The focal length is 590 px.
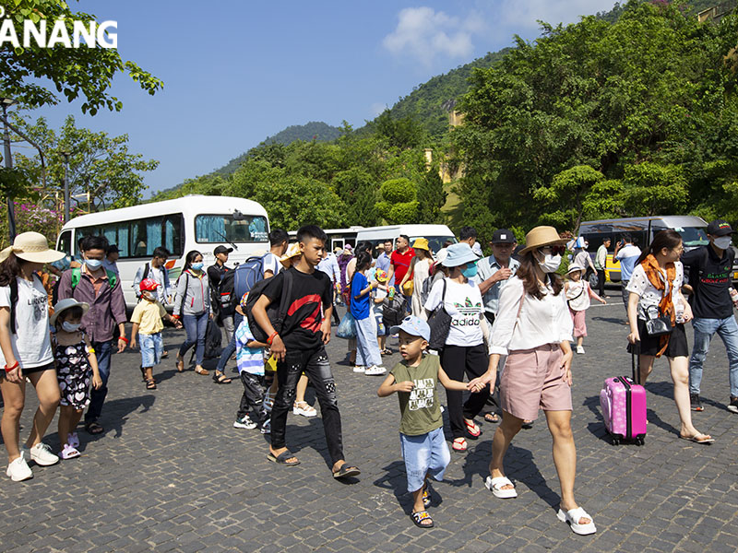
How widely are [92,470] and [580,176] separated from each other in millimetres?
28073

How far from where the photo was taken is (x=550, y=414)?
3788mm

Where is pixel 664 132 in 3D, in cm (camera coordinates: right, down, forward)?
(1531, -748, 3002)

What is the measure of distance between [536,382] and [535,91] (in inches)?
1265

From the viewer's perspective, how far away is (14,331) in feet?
15.4

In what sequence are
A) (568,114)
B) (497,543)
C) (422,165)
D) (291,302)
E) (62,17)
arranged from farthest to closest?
(422,165), (568,114), (62,17), (291,302), (497,543)

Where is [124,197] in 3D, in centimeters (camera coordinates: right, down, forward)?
(-1421, -460, 3465)

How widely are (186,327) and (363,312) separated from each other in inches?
101

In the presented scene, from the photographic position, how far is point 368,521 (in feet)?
12.5

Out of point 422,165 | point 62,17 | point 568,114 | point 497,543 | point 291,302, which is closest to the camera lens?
point 497,543

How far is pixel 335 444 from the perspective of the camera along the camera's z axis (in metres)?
4.56

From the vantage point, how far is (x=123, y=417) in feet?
21.7

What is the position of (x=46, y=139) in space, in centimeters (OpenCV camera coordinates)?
(-1752, -745, 3244)

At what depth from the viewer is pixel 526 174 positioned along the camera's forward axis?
33642 millimetres

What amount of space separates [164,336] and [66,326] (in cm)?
824

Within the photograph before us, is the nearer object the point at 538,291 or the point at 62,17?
the point at 538,291

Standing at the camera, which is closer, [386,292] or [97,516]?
[97,516]

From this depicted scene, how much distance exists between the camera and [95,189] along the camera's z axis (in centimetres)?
3409

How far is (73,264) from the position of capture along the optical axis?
9.07 meters

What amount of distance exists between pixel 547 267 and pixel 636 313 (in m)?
1.72

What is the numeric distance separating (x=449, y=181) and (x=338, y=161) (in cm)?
1404

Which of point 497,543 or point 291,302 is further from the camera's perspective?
point 291,302

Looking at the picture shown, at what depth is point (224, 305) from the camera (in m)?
8.40
